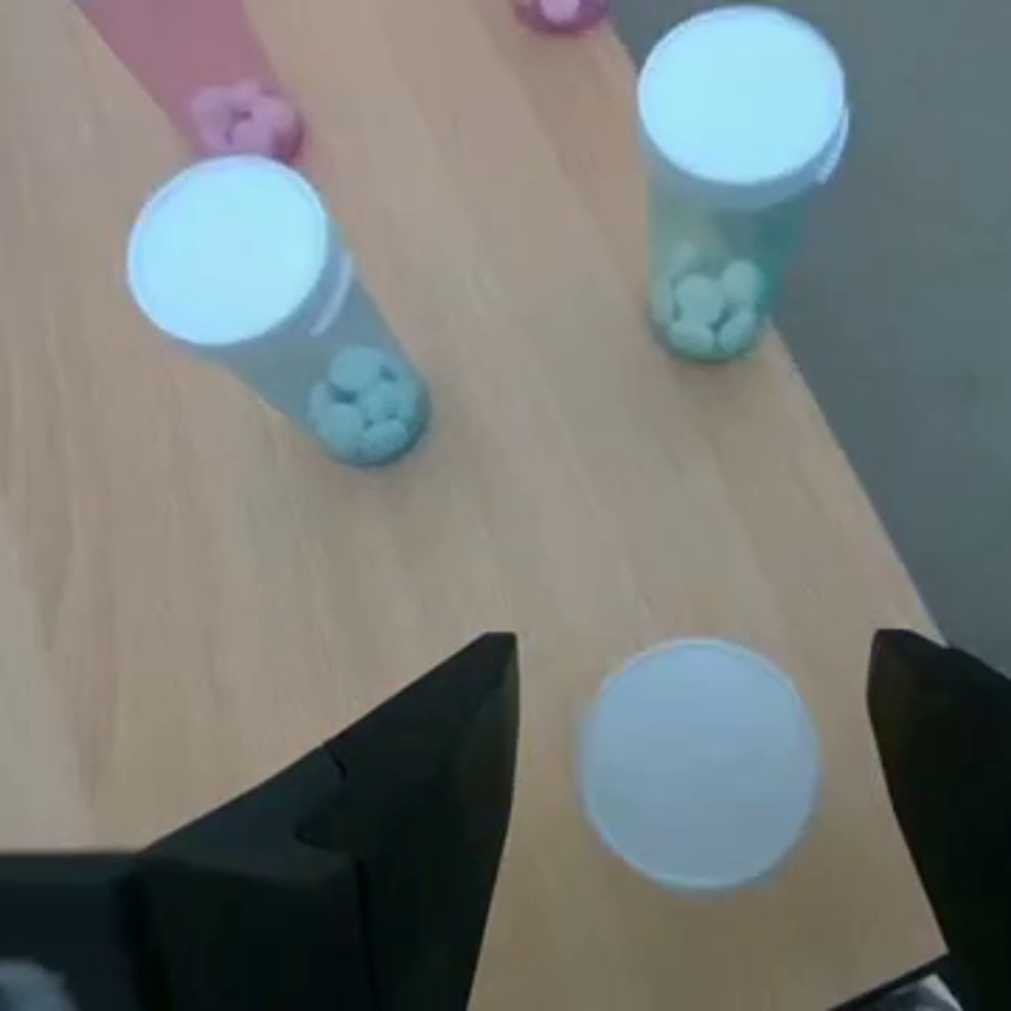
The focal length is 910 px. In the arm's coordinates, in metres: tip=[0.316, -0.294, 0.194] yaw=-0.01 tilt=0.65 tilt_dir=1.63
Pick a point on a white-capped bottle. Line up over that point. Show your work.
White-capped bottle: at (697, 759)
Spot straight below the gripper: (692, 665)
Gap right in the picture ≈ 0.000 m
Gap up in the picture ≈ -0.011 m
Picture right, in the arm's axes = (cos(yaw), sin(yaw)) = (cos(-0.01), sin(-0.01)) = (1.000, -0.010)
Picture up, in the arm's axes = (-sin(yaw), cos(yaw)) = (0.010, 1.000)
Move = gap right × picture right + gap up × picture up = 0.000 × (1.000, -0.010) + (-0.011) × (0.010, 1.000) = (0.000, -0.011) m
Goal = tip + move = (0.316, -0.294) + (0.000, -0.011) = (0.316, -0.305) m
Length of the move = √(0.000² + (-0.011)²) = 0.011 m
Lined up before moving (within 0.02 m)? 0.011 < 0.02, so yes
